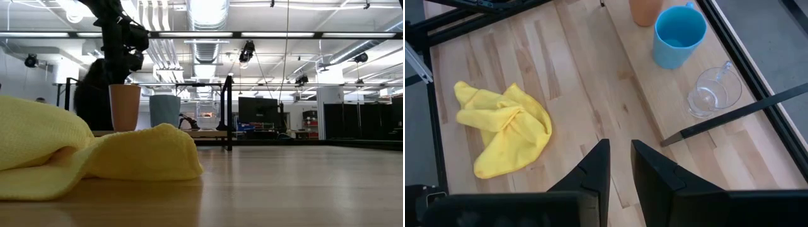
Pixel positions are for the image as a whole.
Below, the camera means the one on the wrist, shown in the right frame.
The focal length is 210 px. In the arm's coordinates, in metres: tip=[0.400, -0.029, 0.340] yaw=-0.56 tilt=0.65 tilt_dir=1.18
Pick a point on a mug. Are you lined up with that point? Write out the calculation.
Mug: pixel (677, 35)
Going straight down, the gripper lands at: (631, 167)
Gap right in the image ≈ 0.107 m
Gap up in the image ≈ 0.264 m
Image right, in the arm's axes = (cos(yaw), sin(yaw)) = (cos(-0.56), sin(-0.56)) = (0.847, -0.531)
Image up, in the arm's axes = (-sin(yaw), cos(yaw)) = (0.531, 0.847)
Move = gap right · image right + gap up · image up = 0.107 · (0.847, -0.531) + 0.264 · (0.531, 0.847) = (0.231, 0.167) m
New position = tip + move = (0.400, -0.029) + (0.231, 0.167) = (0.631, 0.138) m
Length of the move = √(0.231² + 0.167²) = 0.285 m
Lined up (within 0.02 m)? 0.285 ≥ 0.02, so no
